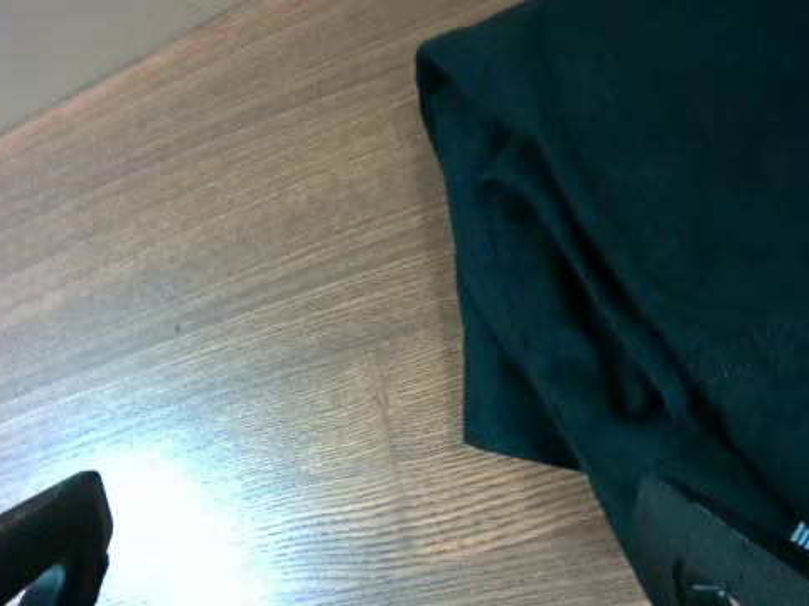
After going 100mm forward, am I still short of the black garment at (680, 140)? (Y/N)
Y
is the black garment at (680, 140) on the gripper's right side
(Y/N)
Y
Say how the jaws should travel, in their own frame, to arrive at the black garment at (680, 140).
right 107mm, up 42mm and forward 133mm
